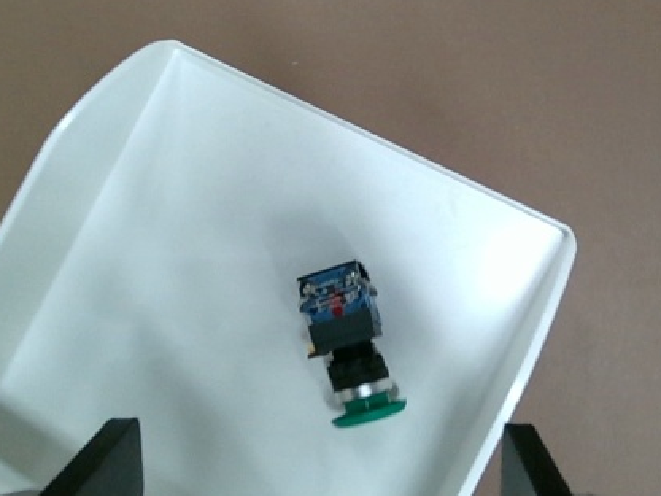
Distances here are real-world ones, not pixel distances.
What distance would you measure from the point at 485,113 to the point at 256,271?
0.179m

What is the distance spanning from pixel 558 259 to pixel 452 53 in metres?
0.165

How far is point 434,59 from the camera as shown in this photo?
0.400m

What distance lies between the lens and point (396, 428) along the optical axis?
330 millimetres

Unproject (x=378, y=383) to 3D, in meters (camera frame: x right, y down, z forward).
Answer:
(0.024, 0.065, 0.300)

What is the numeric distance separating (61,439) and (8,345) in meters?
0.062

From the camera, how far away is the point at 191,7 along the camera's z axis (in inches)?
17.34

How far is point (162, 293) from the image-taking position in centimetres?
35.8

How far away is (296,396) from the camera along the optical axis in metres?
0.341

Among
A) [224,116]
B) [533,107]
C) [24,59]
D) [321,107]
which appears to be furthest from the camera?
[24,59]

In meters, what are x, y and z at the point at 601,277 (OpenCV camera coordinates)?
(0.169, 0.018, 0.374)

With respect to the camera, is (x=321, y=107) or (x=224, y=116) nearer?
(x=224, y=116)

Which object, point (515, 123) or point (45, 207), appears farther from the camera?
point (515, 123)

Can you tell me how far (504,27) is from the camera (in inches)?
15.34

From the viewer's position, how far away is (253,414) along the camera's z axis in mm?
344

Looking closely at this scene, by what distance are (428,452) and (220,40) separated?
12.06 inches

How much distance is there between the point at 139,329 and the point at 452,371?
17.7 cm

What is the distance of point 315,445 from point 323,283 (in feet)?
0.302

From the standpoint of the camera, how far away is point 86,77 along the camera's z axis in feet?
1.501

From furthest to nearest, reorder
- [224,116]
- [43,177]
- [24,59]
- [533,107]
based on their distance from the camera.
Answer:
[24,59]
[533,107]
[224,116]
[43,177]

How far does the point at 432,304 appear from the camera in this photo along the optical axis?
331mm

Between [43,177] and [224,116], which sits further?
[224,116]

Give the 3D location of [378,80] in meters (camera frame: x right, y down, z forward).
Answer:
(0.033, -0.113, 0.408)
